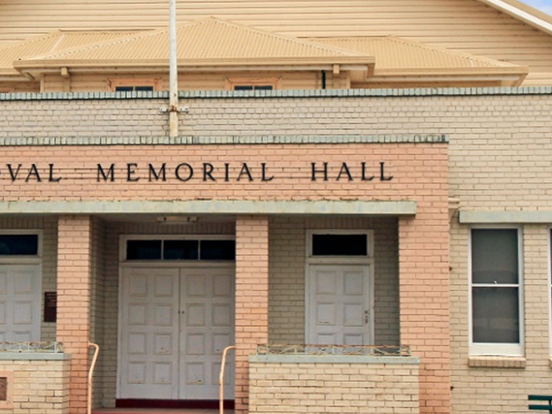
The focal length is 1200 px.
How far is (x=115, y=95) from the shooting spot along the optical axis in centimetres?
1686

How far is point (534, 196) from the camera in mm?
16262

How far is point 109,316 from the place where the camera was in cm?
1704

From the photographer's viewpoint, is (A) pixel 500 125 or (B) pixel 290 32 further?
(B) pixel 290 32

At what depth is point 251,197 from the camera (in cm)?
1555

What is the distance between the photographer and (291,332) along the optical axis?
1660cm

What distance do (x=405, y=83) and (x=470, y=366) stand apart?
6.12 m

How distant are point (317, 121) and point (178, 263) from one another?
288 cm

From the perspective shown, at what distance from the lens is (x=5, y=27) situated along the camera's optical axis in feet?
73.7

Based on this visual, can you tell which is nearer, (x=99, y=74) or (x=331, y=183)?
(x=331, y=183)

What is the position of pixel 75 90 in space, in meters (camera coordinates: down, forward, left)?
(-1.94, 19.80, 3.35)

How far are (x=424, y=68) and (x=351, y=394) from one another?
719 centimetres

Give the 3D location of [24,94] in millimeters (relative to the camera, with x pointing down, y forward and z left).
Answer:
(-1594, 16760, 3559)

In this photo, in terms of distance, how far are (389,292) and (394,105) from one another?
257 centimetres

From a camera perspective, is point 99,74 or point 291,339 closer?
point 291,339

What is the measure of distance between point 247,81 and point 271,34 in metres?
1.61

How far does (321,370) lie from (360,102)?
155 inches

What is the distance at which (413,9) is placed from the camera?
22.4 meters

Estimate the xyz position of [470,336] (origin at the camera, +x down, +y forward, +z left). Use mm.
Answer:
(1731, 16212, -2593)

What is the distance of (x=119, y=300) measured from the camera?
1714 cm

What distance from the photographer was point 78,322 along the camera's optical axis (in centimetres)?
1554
